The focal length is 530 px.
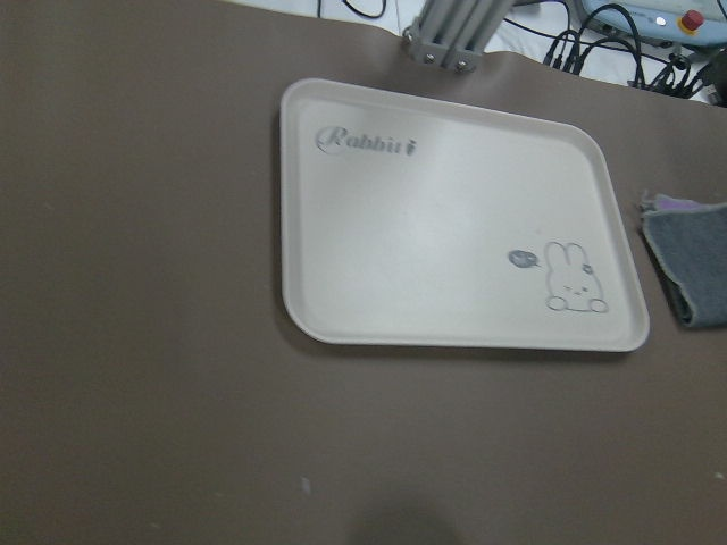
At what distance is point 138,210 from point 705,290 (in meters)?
0.488

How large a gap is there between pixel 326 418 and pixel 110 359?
13.6 cm

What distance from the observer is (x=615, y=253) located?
1.567 feet

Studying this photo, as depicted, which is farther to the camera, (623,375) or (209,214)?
(623,375)

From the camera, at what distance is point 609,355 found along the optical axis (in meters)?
0.436

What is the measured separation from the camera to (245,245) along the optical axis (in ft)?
1.199

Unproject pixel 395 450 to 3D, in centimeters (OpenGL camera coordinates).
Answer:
(2.1, -11.5, -34.8)

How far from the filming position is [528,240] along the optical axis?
45.2 centimetres

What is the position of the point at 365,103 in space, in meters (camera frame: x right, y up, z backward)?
(0.001, 0.145, -0.446)

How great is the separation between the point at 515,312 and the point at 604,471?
134 mm

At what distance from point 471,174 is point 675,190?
24.3cm

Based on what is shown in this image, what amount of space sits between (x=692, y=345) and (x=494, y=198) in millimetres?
222

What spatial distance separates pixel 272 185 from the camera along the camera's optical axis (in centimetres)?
39.0

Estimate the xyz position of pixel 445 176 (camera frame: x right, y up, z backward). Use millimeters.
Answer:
(69, 84, -447)

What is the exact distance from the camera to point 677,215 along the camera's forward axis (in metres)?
0.514

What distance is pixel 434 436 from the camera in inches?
14.20

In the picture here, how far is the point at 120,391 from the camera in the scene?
308 mm

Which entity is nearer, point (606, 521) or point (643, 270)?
point (606, 521)

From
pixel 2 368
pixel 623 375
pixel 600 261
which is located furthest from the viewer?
pixel 600 261

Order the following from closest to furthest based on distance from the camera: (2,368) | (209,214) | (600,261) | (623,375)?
1. (2,368)
2. (209,214)
3. (623,375)
4. (600,261)

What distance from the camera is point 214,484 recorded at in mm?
306

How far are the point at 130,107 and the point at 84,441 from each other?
0.228 meters
